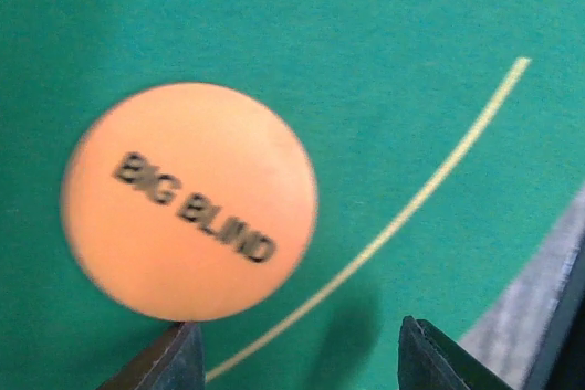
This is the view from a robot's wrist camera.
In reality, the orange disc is 2 inches wide.
